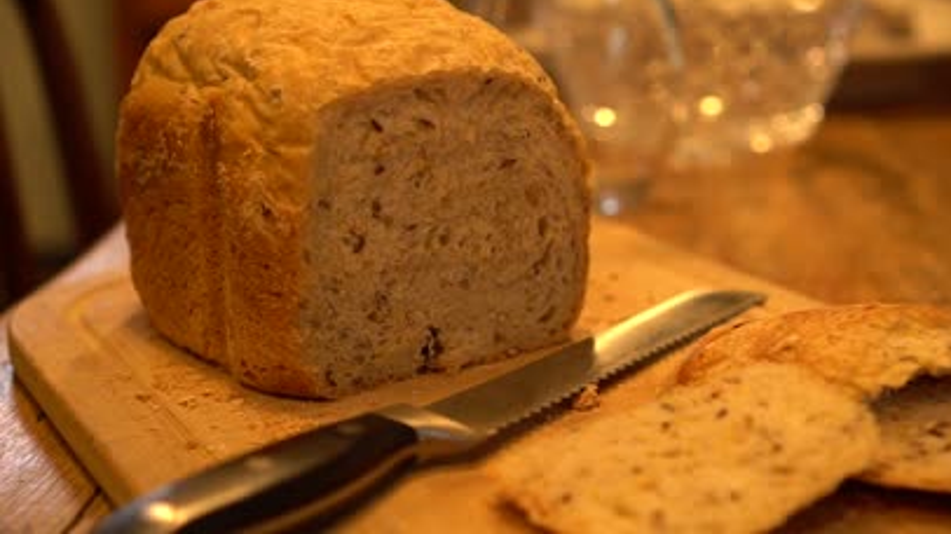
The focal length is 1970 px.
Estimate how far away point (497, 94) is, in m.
0.717
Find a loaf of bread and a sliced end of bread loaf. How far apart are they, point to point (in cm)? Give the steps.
Loaf of bread: pixel (347, 188), depth ≈ 68.8 cm
Sliced end of bread loaf: pixel (441, 230), depth ≈ 71.9 cm
Difference in the image plane ≈ 3.4 cm
Depth difference = 71.9 - 68.8 = 3.1 cm
Total distance = sqrt(difference in the image plane^2 + depth difference^2) = sqrt(3.4^2 + 3.1^2) = 4.6 cm
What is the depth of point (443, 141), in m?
0.708
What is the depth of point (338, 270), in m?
0.695
